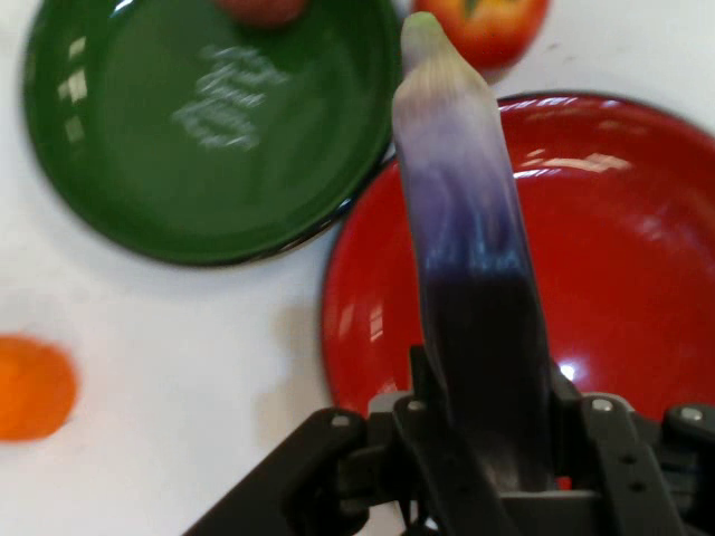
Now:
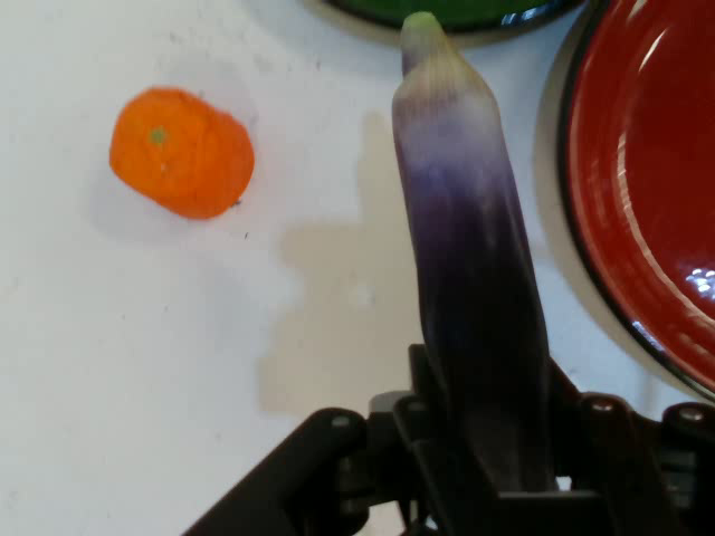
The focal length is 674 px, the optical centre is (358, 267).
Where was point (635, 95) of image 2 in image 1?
[387, 297]
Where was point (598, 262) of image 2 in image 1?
hidden
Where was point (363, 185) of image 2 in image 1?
[175, 396]
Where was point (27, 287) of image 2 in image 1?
out of view
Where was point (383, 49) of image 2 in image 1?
[183, 273]
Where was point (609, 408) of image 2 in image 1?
on the gripper
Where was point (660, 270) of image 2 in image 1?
hidden
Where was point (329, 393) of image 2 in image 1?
out of view
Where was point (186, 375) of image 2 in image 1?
out of view
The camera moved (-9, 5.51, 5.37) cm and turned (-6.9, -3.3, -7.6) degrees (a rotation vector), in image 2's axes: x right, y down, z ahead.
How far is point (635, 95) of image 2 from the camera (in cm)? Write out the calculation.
In image 1: (387, 297)
Lens distortion: small
With the camera's turn undone = (387, 297) rotated by (6.9, 3.3, 7.6) degrees = (427, 222)
Shift in x = 427 − 635 = -208 px
Pixels from centre = 427 − 358 = 69 px
Depth = (focal length × move right − pixels from centre × move ahead) / shift = (674 × (-9) − 69 × 5.37) / (-208) = (-6066 − 370.53) / (-208) = -6436.53 / (-208) = 30.9 cm
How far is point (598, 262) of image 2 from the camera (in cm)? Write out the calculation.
In image 1: hidden, so can't triangulate
Depth by eye ≈ 29.5 cm
